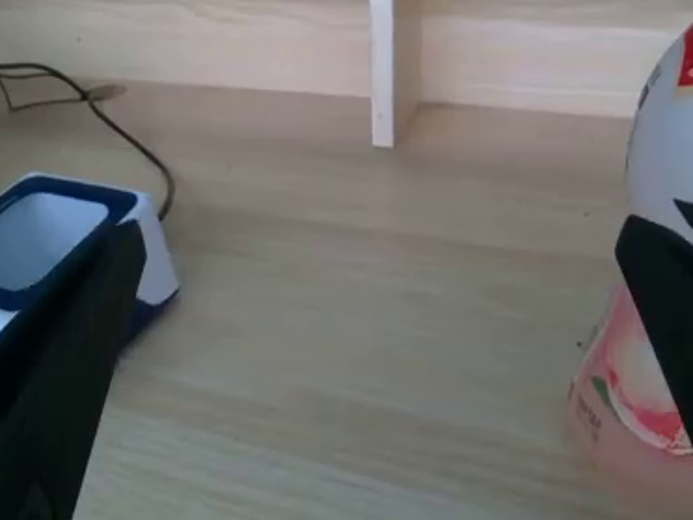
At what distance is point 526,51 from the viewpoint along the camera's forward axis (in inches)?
17.98

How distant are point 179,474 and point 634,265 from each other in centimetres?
19.6

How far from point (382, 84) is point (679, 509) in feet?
1.026

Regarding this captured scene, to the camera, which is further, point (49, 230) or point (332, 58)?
point (332, 58)

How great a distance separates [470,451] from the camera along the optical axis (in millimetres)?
242

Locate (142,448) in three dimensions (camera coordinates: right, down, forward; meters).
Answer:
(-0.086, 0.080, 0.255)

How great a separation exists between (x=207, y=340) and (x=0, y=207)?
12.3 cm

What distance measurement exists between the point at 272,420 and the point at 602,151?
29.9 centimetres

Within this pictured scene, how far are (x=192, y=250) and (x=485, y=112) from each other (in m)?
0.258

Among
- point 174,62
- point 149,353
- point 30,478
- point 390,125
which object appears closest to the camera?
point 30,478

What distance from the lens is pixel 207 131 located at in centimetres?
50.8

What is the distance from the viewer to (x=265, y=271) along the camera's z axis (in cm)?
34.7

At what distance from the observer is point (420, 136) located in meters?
0.462

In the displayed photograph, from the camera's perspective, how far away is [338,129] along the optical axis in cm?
48.4

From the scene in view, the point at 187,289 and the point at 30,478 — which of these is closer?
the point at 30,478

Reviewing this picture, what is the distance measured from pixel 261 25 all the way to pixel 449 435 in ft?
1.345

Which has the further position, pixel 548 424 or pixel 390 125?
pixel 390 125

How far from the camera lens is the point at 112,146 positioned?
19.81 inches

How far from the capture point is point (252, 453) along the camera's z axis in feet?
0.816

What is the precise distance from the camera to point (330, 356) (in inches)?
11.36

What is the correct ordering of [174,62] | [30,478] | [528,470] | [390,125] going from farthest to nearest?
[174,62], [390,125], [528,470], [30,478]

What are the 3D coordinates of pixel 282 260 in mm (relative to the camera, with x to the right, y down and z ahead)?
(-38, 0, 355)

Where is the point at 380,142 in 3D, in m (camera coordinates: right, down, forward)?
(0.026, -0.087, 0.453)
